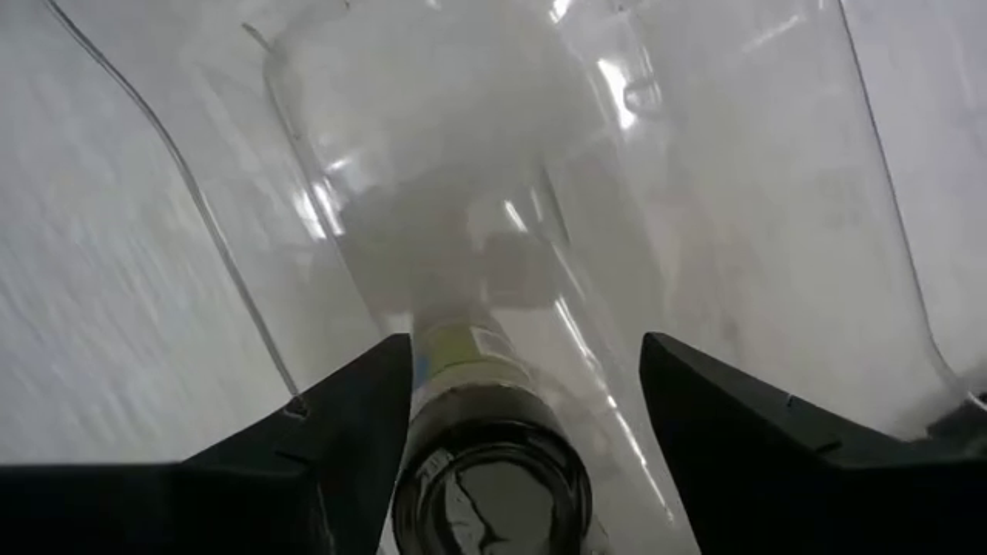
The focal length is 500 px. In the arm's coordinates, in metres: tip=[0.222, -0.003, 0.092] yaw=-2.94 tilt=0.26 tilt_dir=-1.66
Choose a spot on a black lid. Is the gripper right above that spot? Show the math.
Black lid: at (491, 494)
Spot straight below the gripper: (497, 292)
Error right in the picture ≈ -0.011 m
Error up in the picture ≈ -0.025 m
Picture right, in the arm's axes = (cos(yaw), sin(yaw)) = (cos(-2.94), sin(-2.94)) = (-0.980, -0.200)
Picture up, in the arm's axes = (-sin(yaw), cos(yaw)) = (0.200, -0.980)
Move = error right * picture right + error up * picture up = -0.011 * (-0.980, -0.200) + (-0.025) * (0.200, -0.980) = (0.006, 0.027) m
Target = tip + move = (0.222, -0.003) + (0.006, 0.027) = (0.228, 0.024) m
Length of the move = sqrt(0.006^2 + 0.027^2) = 0.028 m
Lined up (within 0.02 m)? 0.028 >= 0.02, so no
